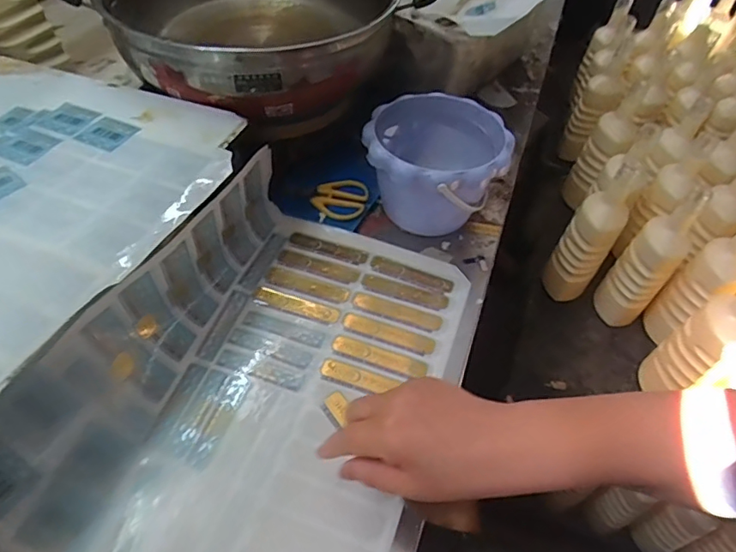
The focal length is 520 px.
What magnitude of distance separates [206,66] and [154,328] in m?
0.255

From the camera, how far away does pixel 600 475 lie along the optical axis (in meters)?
0.344

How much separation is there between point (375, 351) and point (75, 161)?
326 millimetres

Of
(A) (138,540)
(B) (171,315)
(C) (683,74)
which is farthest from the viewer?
(C) (683,74)

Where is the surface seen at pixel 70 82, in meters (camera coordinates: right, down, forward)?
(-0.318, -0.207, 0.558)

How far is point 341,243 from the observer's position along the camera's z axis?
0.599m

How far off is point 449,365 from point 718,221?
22.45 inches

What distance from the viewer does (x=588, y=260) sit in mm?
806

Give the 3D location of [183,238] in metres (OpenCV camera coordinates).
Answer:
(-0.164, -0.033, 0.463)

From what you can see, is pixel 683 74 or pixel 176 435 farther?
pixel 683 74

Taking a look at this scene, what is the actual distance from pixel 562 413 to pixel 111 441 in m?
0.348

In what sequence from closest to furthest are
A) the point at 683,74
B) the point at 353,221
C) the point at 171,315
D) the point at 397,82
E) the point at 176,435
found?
the point at 176,435 < the point at 171,315 < the point at 353,221 < the point at 397,82 < the point at 683,74

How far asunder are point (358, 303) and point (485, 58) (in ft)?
1.436

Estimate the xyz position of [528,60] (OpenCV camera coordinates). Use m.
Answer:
(0.279, -0.374, 0.903)

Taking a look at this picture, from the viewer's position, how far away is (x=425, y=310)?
542 millimetres

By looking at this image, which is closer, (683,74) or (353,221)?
(353,221)

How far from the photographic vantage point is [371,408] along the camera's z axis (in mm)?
364

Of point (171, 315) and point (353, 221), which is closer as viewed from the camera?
point (171, 315)

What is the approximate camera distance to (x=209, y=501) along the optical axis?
40.8cm

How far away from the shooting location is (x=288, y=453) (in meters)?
0.436

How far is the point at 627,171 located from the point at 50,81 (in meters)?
0.725

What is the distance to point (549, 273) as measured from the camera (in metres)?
0.885

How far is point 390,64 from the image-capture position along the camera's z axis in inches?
29.75
